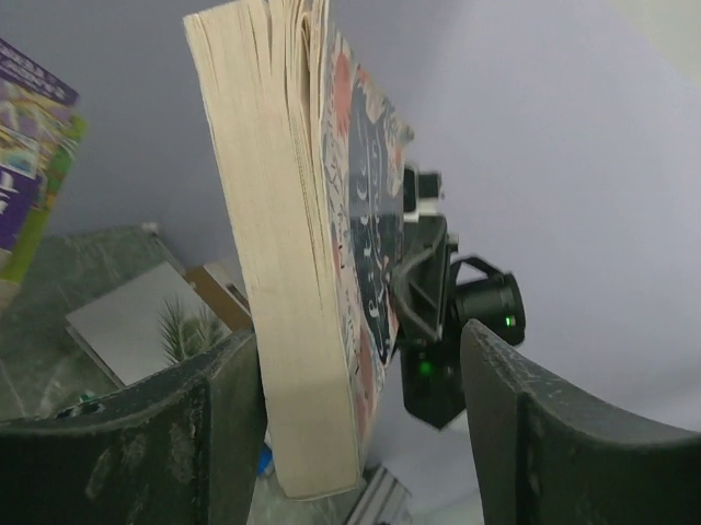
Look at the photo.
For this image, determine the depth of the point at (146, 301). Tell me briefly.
Approximately 77.8 cm.
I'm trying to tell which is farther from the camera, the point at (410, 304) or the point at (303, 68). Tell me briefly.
Looks like the point at (410, 304).
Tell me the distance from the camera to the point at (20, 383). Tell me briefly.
Roughly 65.1 cm.
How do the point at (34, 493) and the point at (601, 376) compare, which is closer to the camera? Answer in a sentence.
The point at (34, 493) is the nearer one.
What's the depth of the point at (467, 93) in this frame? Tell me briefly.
Roughly 77.9 cm.
